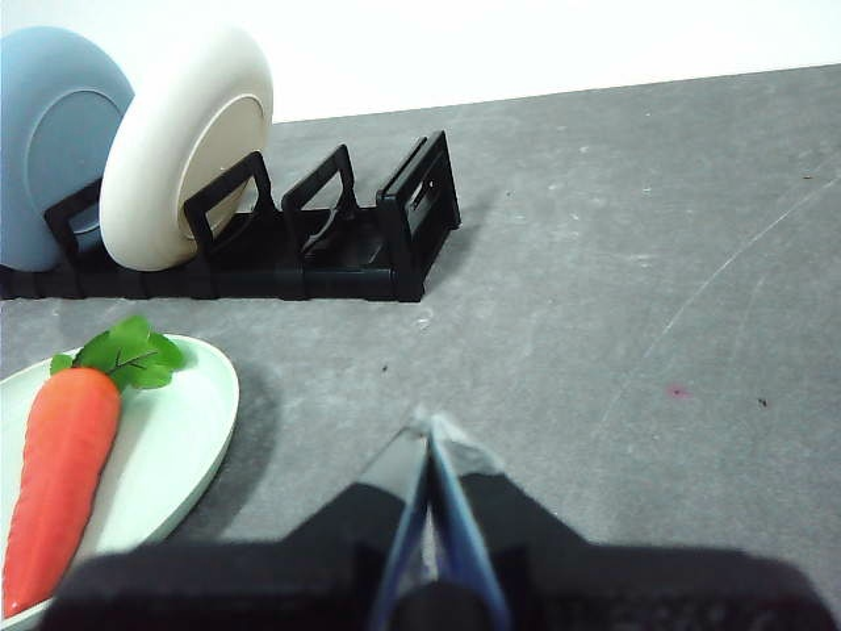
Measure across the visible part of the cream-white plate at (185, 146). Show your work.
Real size ≈ 17.8 cm
Opposite edges: (111, 254), (251, 38)
Size in pixels = √((251 − 111)² + (254 − 38)²) = 257 px
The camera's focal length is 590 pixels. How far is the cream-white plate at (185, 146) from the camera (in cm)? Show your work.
Distance = focal length × real size ÷ size in pixels = 590 × 17.8 ÷ 257 = 40.9 cm
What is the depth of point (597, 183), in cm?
49.6
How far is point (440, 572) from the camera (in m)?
0.114
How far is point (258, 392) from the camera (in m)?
0.354
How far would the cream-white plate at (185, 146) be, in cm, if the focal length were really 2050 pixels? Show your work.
Distance = focal length × real size ÷ size in pixels = 2050 × 17.8 ÷ 257 = 142.0 cm
